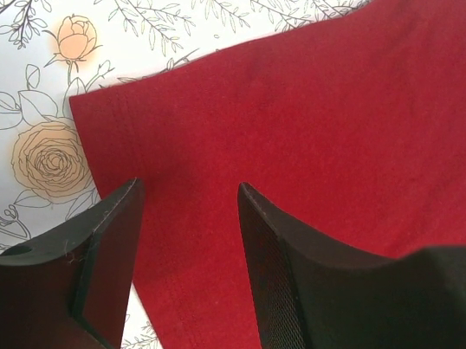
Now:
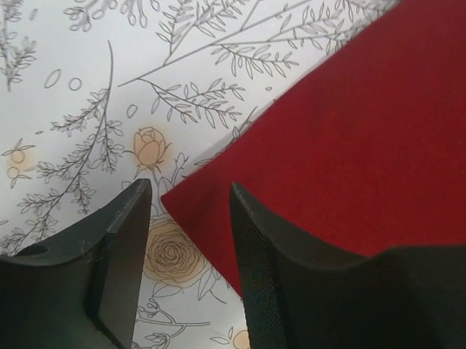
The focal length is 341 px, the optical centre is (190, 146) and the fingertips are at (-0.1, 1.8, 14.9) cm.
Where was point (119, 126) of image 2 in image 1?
out of view
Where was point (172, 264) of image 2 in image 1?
[52, 175]
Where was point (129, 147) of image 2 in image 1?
[52, 29]
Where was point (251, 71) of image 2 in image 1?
[208, 11]
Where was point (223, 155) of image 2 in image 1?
[149, 80]
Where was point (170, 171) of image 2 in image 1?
[89, 74]
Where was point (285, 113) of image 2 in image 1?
[222, 65]
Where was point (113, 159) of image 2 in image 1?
[27, 34]
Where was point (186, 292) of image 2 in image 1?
[55, 208]
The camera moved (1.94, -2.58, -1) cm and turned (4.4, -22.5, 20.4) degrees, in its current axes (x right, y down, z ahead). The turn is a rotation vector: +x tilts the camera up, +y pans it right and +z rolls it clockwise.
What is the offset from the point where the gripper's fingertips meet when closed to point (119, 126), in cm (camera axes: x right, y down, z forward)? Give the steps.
Match in image 1: out of view, so can't triangulate
Depth by eye ≈ 16.9 cm
Right of the camera = (x - centre x) × depth / focal length = (119 - 190) × 16.9 / 341 = -3.5 cm
Down from the camera = (y - centre y) × depth / focal length = (126 - 146) × 16.9 / 341 = -1.0 cm
Offset = (right, down, depth) - fingertips = (-3.5, -1.0, 16.9) - (-0.1, 1.8, 14.9) = (-3.4, -2.8, 2.0) cm
Between the fingers? no
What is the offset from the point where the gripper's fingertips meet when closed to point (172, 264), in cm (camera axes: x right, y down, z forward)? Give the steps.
Match in image 1: (52, 175)
Lens distortion: small
Without the rotation = (52, 175) rotated by (-4.4, 22.5, -20.4) degrees = (211, 220)
Shift in y = 220 - 264 = -44 px
Pixels from centre = 220 - 146 = 74 px
Depth = (focal length × move down - pixels from centre × move ahead) / shift = (341 × (-2.58) - 74 × (-1)) / (-44) = (-879.78 - (-74)) / (-44) = -805.78 / (-44) = 18.3 cm
Right of the camera = (x - centre x) × depth / focal length = (172 - 190) × 18.3 / 341 = -1.0 cm
Down from the camera = (y - centre y) × depth / focal length = (264 - 146) × 18.3 / 341 = 6.3 cm
Offset = (right, down, depth) - fingertips = (-1.0, 6.3, 18.3) - (-0.1, 1.8, 14.9) = (-0.9, 4.5, 3.4) cm
Between the fingers? no
